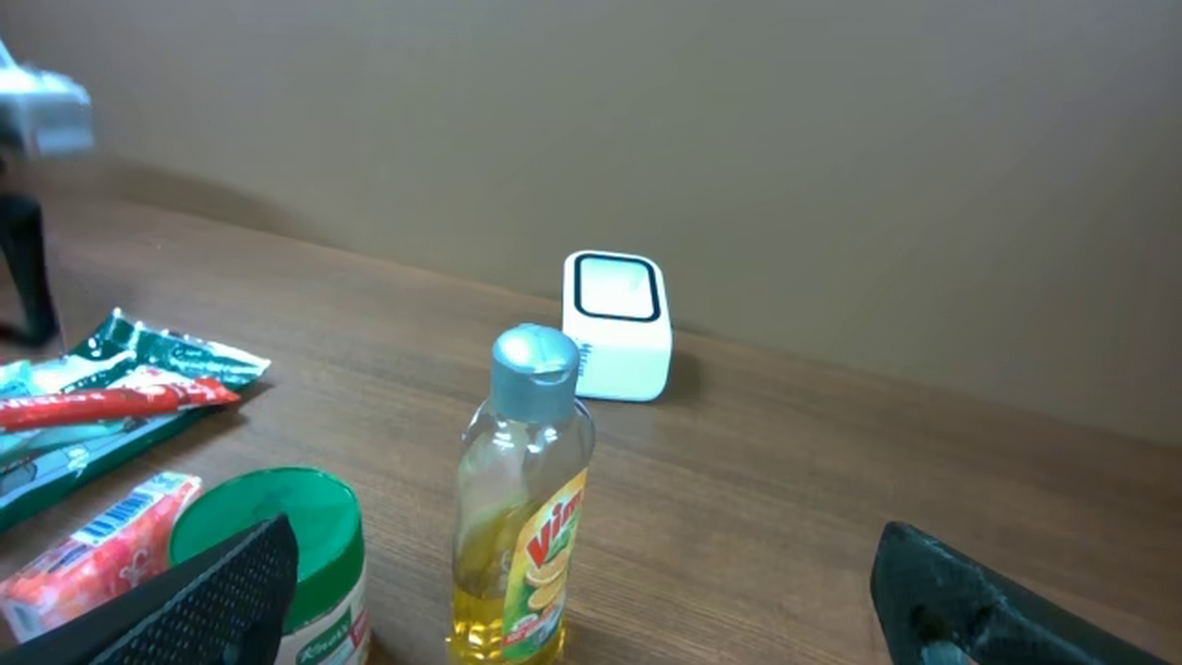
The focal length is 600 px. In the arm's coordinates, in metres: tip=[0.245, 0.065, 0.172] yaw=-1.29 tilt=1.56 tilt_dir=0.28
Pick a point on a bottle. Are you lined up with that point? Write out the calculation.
Bottle: pixel (530, 431)
Where the gripper would land, going straight down: below the image
Gap right in the image ~ -0.013 m
Gap up in the image ~ 0.104 m
Image right, in the arm's axes = (cos(yaw), sin(yaw)) = (cos(-1.29), sin(-1.29)) = (0.277, -0.961)
Image up, in the arm's axes = (-sin(yaw), cos(yaw)) = (0.961, 0.277)
Move = gap right * image right + gap up * image up = -0.013 * (0.277, -0.961) + 0.104 * (0.961, 0.277) = (0.096, 0.041) m
Target = tip + move = (0.245, 0.065) + (0.096, 0.041) = (0.341, 0.106) m
Length of the move = sqrt(0.096**2 + 0.041**2) = 0.104 m
Lined up (within 0.02 m)? 0.104 >= 0.02, so no
